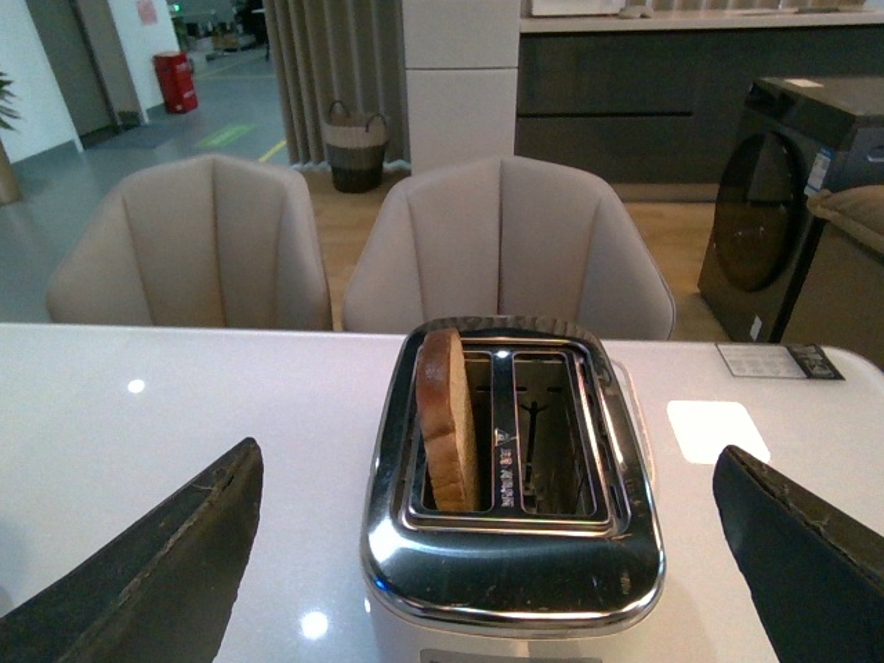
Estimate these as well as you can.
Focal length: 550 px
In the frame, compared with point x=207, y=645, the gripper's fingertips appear higher.
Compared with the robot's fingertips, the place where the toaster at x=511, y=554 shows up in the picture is lower.
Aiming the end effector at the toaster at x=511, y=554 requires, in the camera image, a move down.
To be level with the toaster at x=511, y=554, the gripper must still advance 9.3 cm.
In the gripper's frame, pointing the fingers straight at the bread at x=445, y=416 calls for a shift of 0.7 cm left and 10.8 cm down.
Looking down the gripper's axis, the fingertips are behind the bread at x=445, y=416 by 15.0 cm.
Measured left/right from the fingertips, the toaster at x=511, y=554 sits 2.4 cm right.
